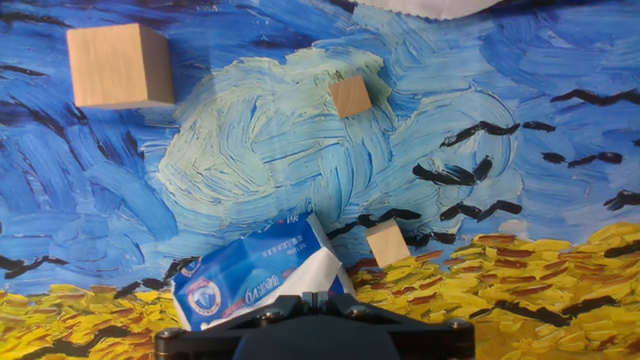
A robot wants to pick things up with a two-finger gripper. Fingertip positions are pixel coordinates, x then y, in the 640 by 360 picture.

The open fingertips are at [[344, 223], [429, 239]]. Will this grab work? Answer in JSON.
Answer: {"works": false, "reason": "blocked"}

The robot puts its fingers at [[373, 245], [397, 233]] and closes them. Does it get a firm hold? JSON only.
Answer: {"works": false, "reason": "too_narrow"}

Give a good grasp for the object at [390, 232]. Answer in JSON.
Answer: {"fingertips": [[360, 251], [411, 229]]}

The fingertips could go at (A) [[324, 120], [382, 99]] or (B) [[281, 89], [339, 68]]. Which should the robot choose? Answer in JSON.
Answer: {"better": "A", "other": "slips"}

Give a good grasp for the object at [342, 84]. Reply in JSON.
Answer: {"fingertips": [[322, 107], [376, 88]]}

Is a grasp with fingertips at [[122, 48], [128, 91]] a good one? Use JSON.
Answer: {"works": false, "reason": "too_narrow"}

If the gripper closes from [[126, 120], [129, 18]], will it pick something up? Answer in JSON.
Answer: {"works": true}

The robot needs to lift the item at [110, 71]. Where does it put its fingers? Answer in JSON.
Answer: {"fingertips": [[112, 120], [139, 18]]}

